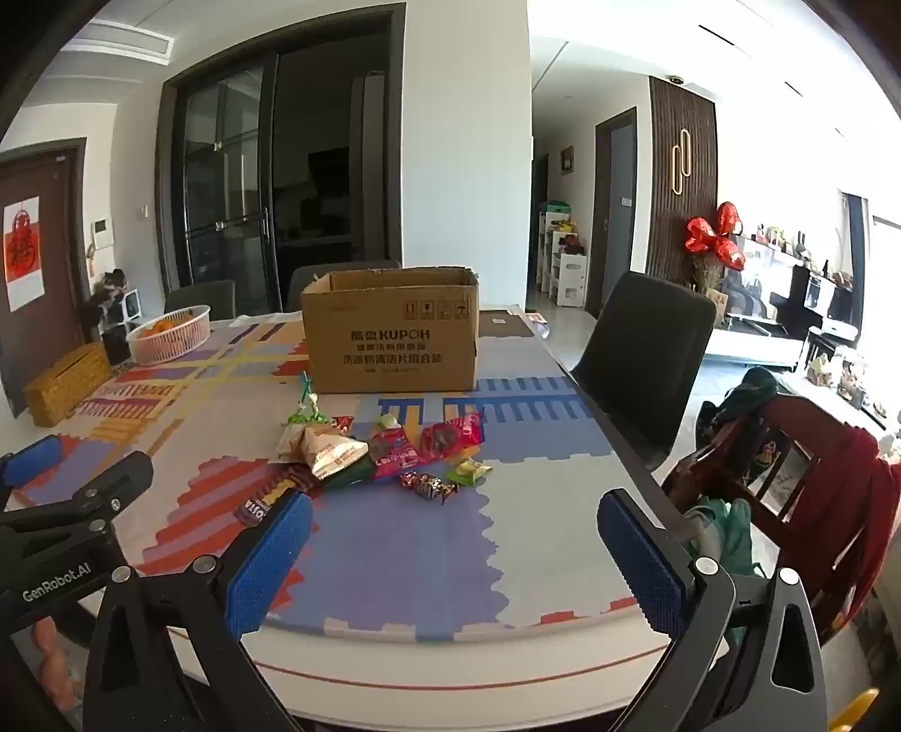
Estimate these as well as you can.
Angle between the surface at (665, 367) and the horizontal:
73°
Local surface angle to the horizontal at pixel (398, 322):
88°
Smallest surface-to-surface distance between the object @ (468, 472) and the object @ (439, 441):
0.016 meters
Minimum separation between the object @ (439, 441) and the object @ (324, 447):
0.058 meters
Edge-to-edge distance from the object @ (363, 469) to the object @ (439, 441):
0.056 meters
